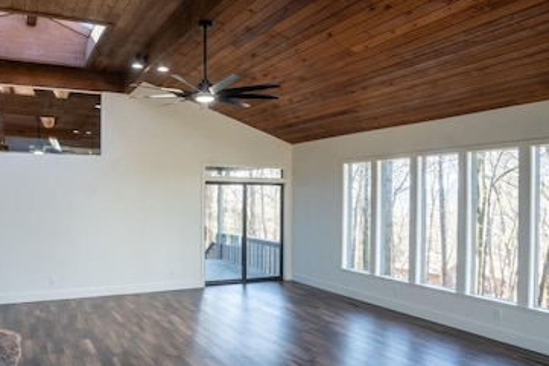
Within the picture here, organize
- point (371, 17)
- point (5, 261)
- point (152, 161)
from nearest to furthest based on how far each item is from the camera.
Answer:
1. point (371, 17)
2. point (5, 261)
3. point (152, 161)

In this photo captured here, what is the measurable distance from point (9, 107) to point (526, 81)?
6.56 metres

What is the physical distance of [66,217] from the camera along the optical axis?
6911 mm

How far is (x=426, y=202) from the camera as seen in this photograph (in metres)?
6.76

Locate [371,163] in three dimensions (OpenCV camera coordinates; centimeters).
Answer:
(148, -30, 747)

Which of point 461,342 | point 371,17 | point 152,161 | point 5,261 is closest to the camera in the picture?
point 371,17

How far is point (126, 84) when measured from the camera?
23.1 ft

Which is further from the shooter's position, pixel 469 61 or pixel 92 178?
pixel 92 178

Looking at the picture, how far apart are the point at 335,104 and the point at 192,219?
3.22 m

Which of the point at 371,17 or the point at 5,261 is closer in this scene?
the point at 371,17

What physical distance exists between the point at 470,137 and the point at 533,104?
0.79 metres

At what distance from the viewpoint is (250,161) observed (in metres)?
8.61

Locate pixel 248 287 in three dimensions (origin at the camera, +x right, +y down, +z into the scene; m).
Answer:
(-0.49, 1.88, 8.23)

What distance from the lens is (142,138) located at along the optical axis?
24.9ft

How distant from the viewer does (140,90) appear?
7.40 m

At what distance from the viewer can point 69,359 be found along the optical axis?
14.5 ft

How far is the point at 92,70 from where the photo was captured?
273 inches

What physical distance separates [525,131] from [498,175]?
0.66 m

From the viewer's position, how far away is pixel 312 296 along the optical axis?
25.0 feet

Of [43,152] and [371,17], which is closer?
[371,17]

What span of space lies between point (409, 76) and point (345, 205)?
3077 millimetres

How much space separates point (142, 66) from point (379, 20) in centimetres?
324

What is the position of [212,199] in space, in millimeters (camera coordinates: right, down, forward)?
(-1166, 310, 8385)
